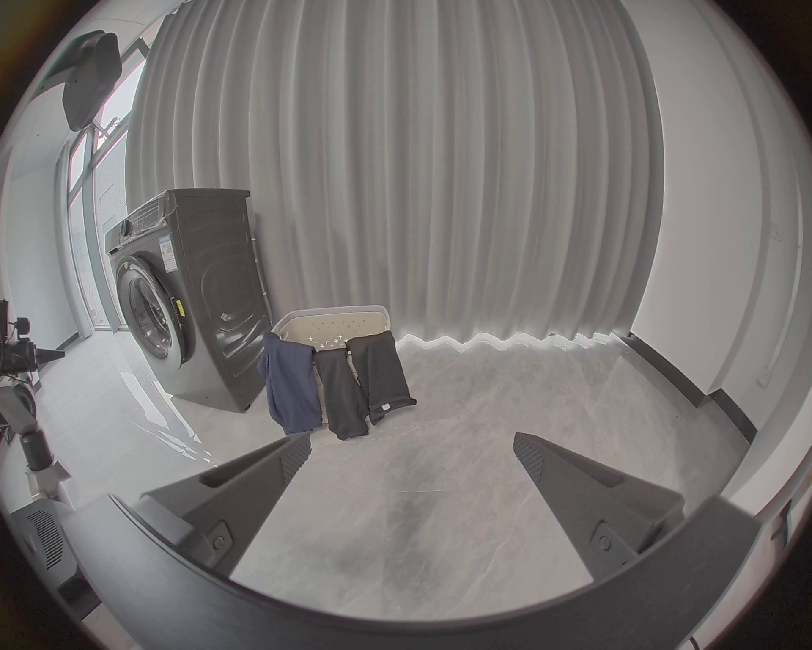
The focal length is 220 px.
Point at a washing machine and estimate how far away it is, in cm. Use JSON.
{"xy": [212, 276], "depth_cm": 59.5}
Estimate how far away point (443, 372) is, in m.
1.011
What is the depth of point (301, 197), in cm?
85.0
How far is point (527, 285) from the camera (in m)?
1.051
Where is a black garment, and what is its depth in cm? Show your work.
Position in the image: (376, 359)
Edge pixels: (360, 382), (402, 369)
Size in pixels = √((402 − 360)² + (382 − 369)²) = 44 px
True size ≈ 12.5 cm
Distance = focal length × true size / size in pixels = 220 × 12.5 / 44 = 62.5 cm
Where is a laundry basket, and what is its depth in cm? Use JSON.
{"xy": [328, 328], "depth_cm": 82.6}
